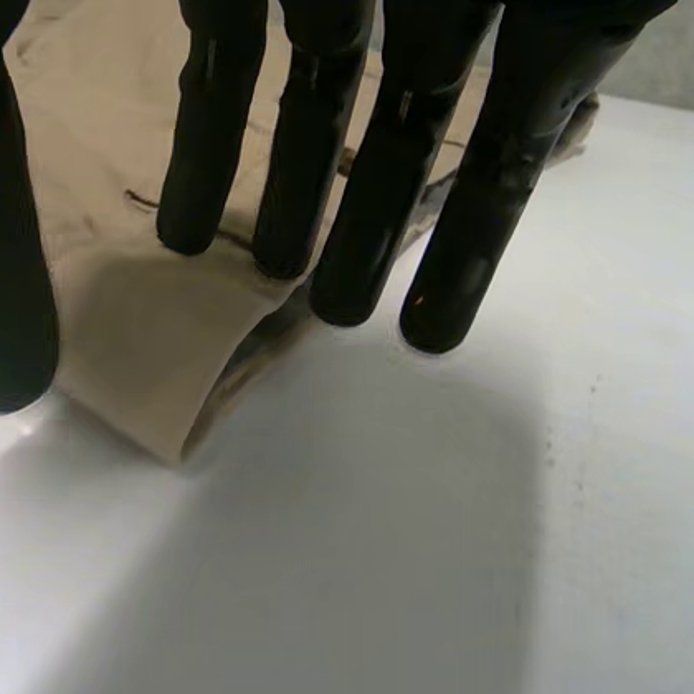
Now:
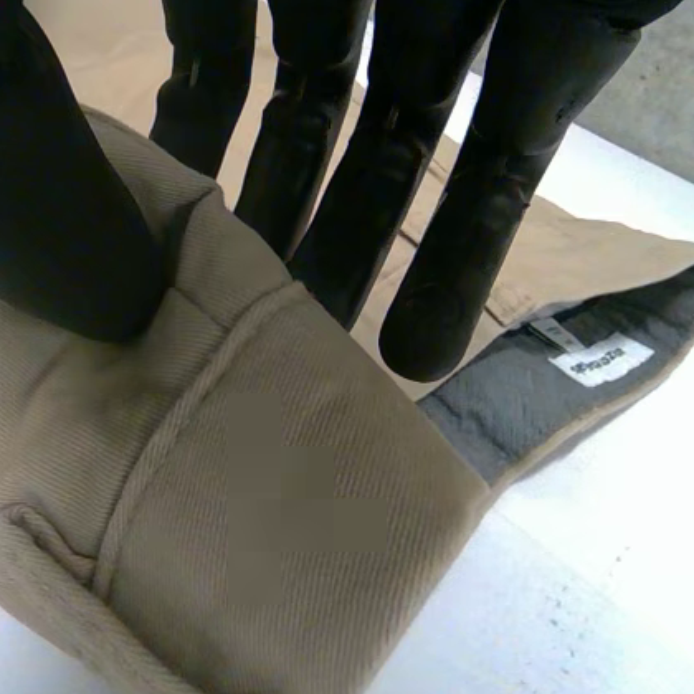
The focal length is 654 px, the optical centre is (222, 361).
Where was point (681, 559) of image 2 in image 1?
[652, 372]
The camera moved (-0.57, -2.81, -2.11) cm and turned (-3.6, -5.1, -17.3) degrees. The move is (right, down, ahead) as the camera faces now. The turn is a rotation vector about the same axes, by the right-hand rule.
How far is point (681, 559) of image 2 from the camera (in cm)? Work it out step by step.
Match in image 1: (652, 372)
Lens distortion: too large to triangulate
Depth ≈ 18.8 cm
